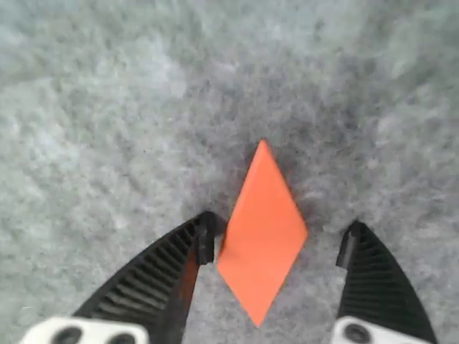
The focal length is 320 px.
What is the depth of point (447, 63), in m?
0.090
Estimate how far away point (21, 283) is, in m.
0.130
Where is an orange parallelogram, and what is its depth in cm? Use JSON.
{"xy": [263, 232], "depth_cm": 10.7}
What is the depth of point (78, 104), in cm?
9.8
